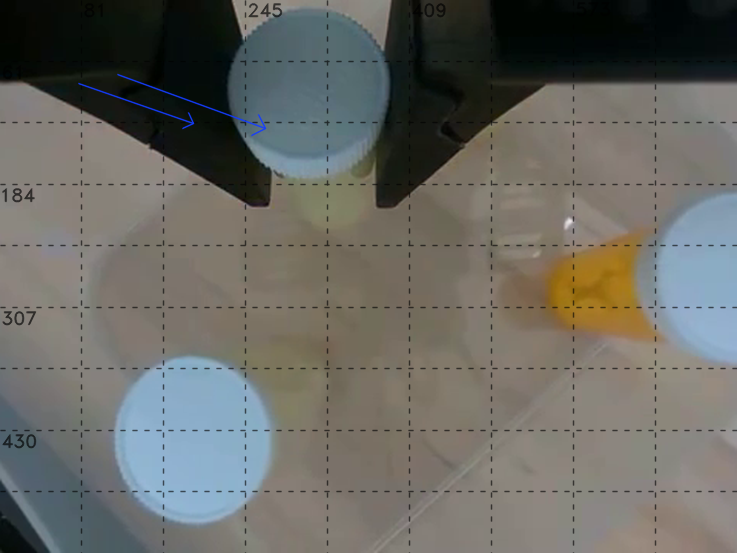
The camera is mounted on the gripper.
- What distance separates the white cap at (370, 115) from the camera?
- About 7.7 cm
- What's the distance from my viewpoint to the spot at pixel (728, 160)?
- About 14.3 cm
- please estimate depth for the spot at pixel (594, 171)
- About 14.7 cm
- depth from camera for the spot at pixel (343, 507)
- About 14.4 cm
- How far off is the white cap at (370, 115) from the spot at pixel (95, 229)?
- About 12.2 cm
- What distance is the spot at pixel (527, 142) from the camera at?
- About 14.9 cm
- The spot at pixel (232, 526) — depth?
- About 14.6 cm
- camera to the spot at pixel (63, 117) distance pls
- About 16.5 cm
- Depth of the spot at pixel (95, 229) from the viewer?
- About 16.0 cm
